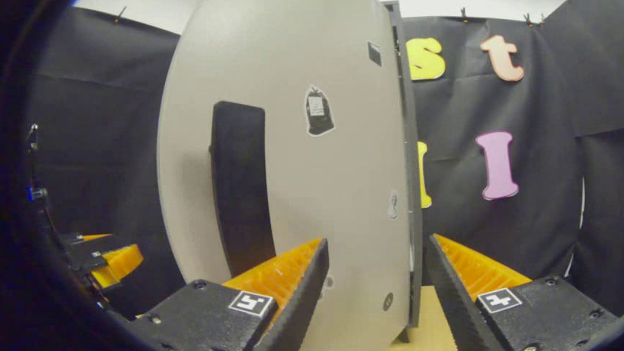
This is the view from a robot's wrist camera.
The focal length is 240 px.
[INFO] point [467, 287] observed depth: 76 mm
[INFO] distance point [443, 6] to point [427, 32]: 271 mm
[INFO] distance from camera to point [443, 6]: 782 mm
[INFO] viewer distance to point [408, 73]: 377 mm
[INFO] range to point [311, 253]: 139 mm
